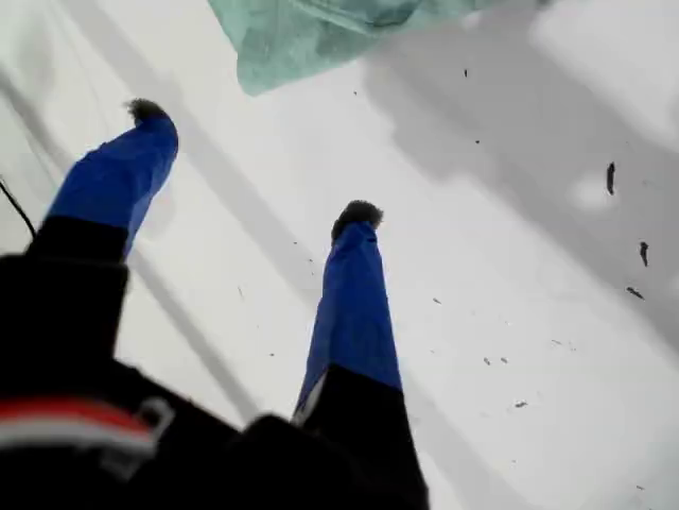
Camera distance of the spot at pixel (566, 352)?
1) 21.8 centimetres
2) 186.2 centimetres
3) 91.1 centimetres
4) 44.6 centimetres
1)

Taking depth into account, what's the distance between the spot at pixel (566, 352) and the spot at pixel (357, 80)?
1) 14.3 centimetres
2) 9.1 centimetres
1)

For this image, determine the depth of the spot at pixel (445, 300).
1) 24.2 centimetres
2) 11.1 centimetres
1)

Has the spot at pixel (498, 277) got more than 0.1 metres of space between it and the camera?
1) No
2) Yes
2)

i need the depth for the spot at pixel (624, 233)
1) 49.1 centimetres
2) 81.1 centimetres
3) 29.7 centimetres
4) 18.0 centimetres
4)

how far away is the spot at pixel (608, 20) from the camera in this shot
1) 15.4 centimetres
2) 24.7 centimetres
1)

